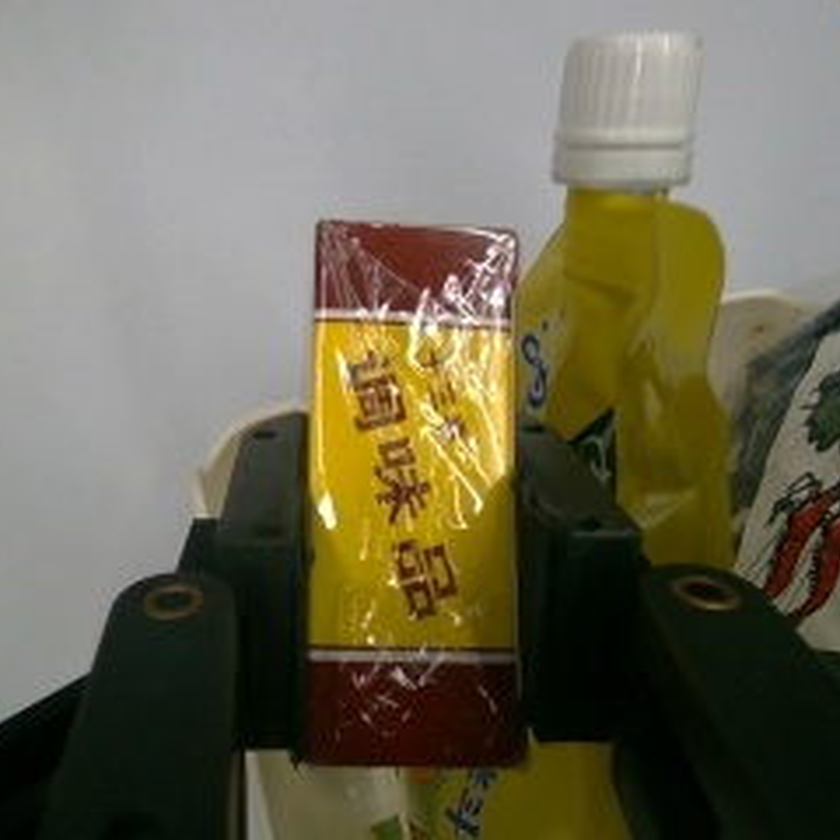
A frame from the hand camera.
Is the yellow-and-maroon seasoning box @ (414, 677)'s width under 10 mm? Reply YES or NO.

NO.

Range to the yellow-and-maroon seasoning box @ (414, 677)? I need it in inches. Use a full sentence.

Along the camera's viewing axis, the yellow-and-maroon seasoning box @ (414, 677) is 3 in out.

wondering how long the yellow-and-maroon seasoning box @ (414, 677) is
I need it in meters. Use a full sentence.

At its longest, the yellow-and-maroon seasoning box @ (414, 677) measures roughly 0.06 m.

